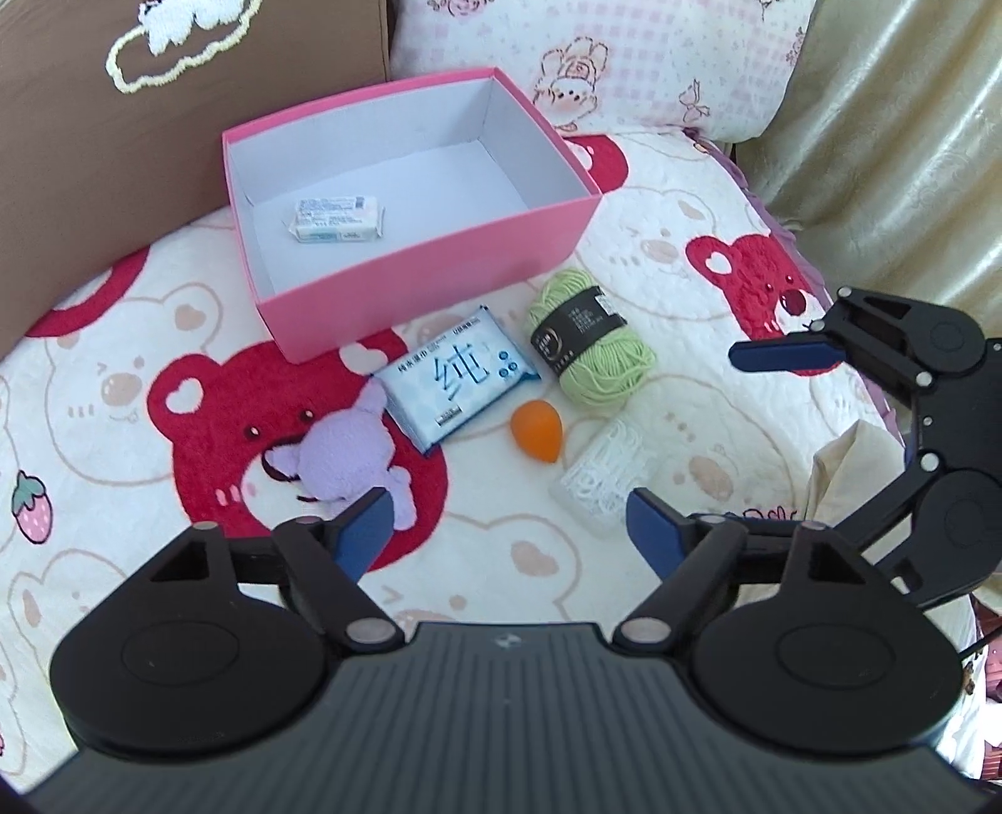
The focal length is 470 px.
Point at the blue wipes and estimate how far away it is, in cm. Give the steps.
Position in the image: (457, 392)
Endpoints: (392, 419), (510, 337)
Span in the image = √((510 - 392)² + (419 - 337)²) = 144 px
True span ≈ 12.2 cm
Depth = focal length · true span / span in the image = 470 · 12.2 / 144 = 39.8 cm
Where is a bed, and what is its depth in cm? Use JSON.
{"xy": [688, 205], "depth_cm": 53.3}
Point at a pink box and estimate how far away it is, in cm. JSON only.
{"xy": [399, 313], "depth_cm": 39.1}
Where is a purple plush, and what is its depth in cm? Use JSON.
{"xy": [342, 460], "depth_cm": 32.2}
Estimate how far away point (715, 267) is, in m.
0.501
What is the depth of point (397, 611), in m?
0.313
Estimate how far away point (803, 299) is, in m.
0.508
